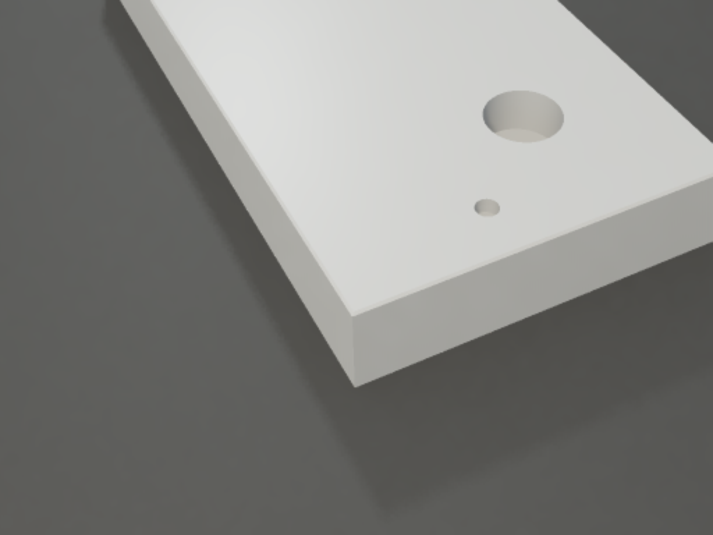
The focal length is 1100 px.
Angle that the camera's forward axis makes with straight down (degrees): 43
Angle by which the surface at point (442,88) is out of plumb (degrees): 90
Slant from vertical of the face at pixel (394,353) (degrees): 0
